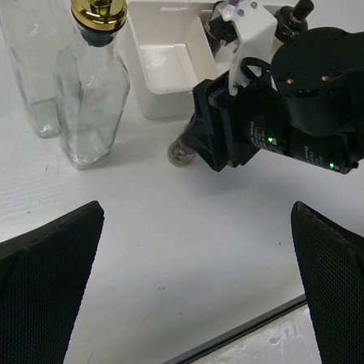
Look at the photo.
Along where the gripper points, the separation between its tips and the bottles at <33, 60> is 163 millimeters.
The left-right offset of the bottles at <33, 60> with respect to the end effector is 145 millimeters to the left.
